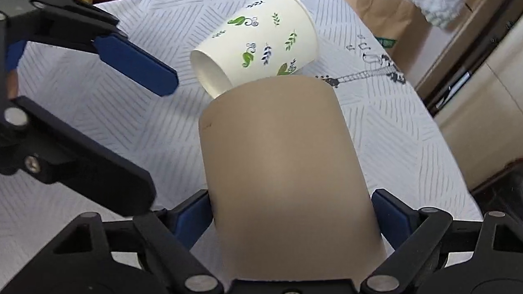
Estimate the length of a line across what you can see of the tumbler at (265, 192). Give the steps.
True size ≈ 6.3 cm
Opposite edges: (212, 206), (361, 169)
Size in pixels = √((361 - 212)² + (206 - 169)²) = 154 px
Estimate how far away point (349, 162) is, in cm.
12.2
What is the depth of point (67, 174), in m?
0.07
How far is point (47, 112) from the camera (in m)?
0.07
